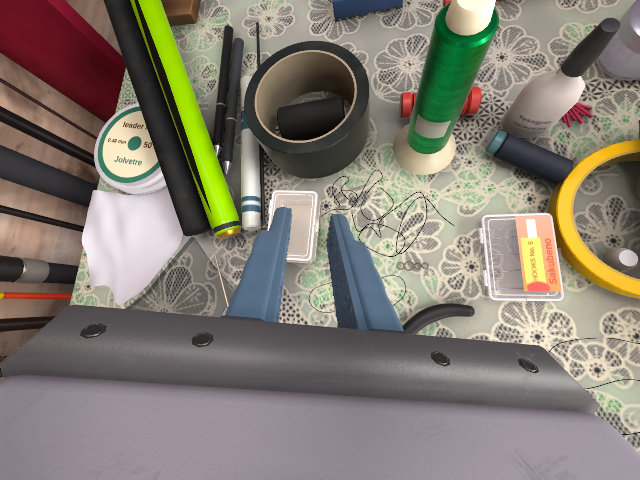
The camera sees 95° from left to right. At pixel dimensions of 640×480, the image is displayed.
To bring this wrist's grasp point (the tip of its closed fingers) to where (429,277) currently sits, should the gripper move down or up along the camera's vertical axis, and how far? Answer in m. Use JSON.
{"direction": "down", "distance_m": 0.036}

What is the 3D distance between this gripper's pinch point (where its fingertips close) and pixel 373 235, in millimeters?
50

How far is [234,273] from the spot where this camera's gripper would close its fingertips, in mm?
76

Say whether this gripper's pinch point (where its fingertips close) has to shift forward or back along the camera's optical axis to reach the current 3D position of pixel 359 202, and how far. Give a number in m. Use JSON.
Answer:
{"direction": "forward", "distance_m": 0.021}

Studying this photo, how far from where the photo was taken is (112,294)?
0.820 feet

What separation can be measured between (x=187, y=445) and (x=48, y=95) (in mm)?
549

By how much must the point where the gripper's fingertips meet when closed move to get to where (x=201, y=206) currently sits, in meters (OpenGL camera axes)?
(-0.087, 0.017, -0.026)

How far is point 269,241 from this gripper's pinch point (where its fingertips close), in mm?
65

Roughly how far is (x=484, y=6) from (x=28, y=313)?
562mm

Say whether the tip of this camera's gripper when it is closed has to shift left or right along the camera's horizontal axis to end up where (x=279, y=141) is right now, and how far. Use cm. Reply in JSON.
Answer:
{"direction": "left", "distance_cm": 2.1}

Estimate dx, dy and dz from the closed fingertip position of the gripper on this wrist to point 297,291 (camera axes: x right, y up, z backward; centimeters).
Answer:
(-1.0, -4.9, -1.6)

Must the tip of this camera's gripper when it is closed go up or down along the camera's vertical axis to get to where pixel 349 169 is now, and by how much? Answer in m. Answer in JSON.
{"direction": "up", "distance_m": 0.047}

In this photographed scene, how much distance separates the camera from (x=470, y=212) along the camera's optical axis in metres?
0.213

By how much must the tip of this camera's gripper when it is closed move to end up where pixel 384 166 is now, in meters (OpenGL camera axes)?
(0.058, 0.048, -0.024)

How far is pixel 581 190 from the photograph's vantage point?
0.204 meters

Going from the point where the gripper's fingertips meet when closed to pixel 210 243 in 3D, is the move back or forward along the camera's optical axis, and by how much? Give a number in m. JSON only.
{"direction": "forward", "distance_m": 0.036}

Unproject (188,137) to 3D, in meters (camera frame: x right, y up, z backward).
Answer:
(-0.099, 0.077, -0.222)

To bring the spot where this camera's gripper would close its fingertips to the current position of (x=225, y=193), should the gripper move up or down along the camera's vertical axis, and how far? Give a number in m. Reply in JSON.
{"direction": "up", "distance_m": 0.026}

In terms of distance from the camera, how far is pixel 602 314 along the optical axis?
187mm

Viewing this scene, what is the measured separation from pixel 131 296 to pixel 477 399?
264mm
